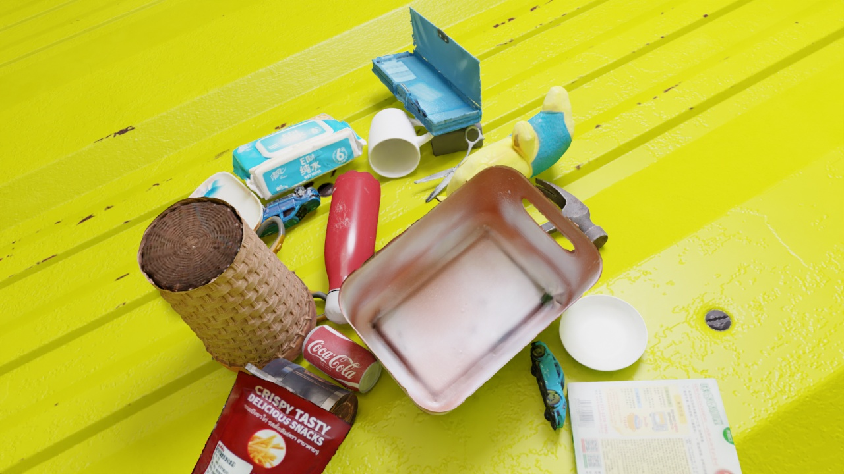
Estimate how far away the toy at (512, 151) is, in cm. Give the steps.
Endpoints: (447, 194), (568, 95)
Real size ≈ 22.5 cm
Size in pixels = √((568 − 447)² + (194 − 95)²) = 156 px
Focal length ≈ 610 px
Distance from the camera = focal length × real size / size in pixels = 610 × 22.5 / 156 = 88.0 cm
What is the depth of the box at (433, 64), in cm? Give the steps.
Endpoints: (394, 54), (480, 122)
Real size ≈ 17.4 cm
Size in pixels = √((480 − 394)² + (122 − 54)²) = 110 px
Distance from the camera = focal length × real size / size in pixels = 610 × 17.4 / 110 = 96.5 cm
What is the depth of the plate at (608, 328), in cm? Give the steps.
Endpoints: (559, 332), (647, 332)
Real size ≈ 11.0 cm
Size in pixels = 647 − 559 = 88 px
Distance from the camera = focal length × real size / size in pixels = 610 × 11.0 / 88 = 76.2 cm
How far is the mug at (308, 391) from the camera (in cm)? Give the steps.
Endpoints: (247, 363), (355, 419)
Real size ≈ 14.3 cm
Size in pixels = √((355 − 247)² + (419 − 363)²) = 122 px
Distance from the camera = focal length × real size / size in pixels = 610 × 14.3 / 122 = 71.5 cm
